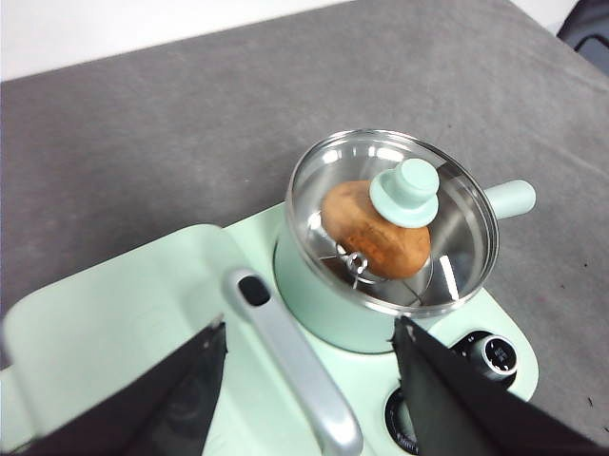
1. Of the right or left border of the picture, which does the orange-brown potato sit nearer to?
right
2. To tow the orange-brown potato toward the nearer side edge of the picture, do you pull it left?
no
